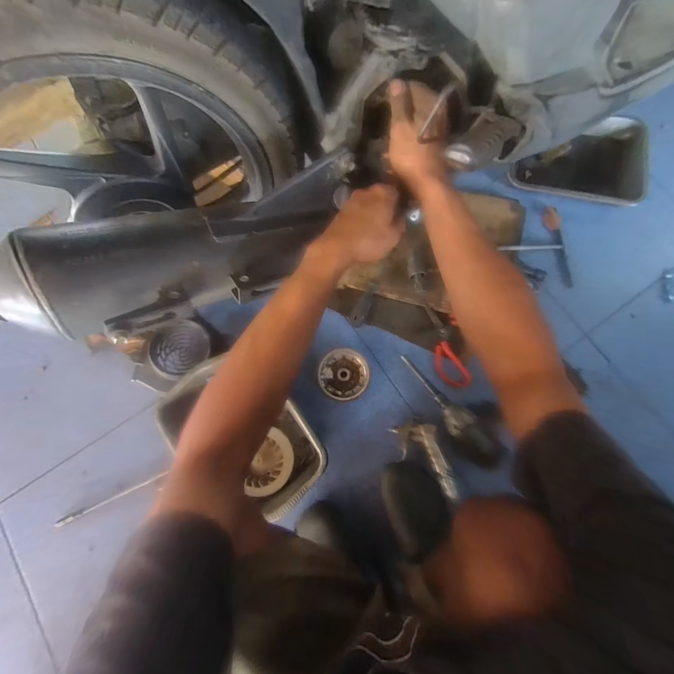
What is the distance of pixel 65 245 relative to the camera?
0.276 metres

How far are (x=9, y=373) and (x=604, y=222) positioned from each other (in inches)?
57.07

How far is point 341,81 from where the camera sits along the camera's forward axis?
0.390 metres

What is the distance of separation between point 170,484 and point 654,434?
0.957 metres

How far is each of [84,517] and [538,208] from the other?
3.977ft

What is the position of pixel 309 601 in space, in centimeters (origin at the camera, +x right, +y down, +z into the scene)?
(-2.7, 25.5, 29.9)

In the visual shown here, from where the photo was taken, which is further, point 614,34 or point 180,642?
point 614,34

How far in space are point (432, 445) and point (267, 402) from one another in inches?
16.58

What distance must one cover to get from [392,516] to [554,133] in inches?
24.00

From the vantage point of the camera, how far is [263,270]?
39.3 cm

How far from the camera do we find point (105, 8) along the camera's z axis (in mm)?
229

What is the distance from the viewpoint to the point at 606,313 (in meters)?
0.708

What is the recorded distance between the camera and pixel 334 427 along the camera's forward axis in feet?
2.131

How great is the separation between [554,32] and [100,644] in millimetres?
526

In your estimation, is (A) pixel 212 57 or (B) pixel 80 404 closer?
(A) pixel 212 57

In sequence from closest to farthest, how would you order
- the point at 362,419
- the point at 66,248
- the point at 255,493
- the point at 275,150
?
the point at 66,248
the point at 275,150
the point at 255,493
the point at 362,419

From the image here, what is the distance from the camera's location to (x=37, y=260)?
0.265 meters

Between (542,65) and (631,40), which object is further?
(631,40)

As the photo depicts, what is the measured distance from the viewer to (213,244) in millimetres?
339

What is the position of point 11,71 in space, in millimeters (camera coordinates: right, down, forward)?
(-255, -208, 243)

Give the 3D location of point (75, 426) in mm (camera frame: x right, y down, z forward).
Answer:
(-567, 195, 672)

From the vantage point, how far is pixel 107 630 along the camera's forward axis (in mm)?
171

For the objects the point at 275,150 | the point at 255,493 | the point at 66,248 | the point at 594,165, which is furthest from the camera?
the point at 594,165
